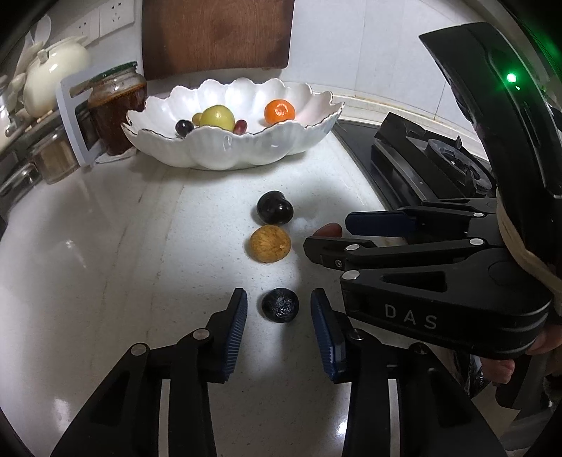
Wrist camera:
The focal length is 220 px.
width of the small tan fruit at x=270, y=243 in scene	27 millimetres
spatial distance the small tan fruit at x=270, y=243 to the white scalloped bowl at x=209, y=148	94 millimetres
the white scalloped bowl depth estimate	160 millimetres
range to the small tan fruit at x=270, y=243	140 millimetres
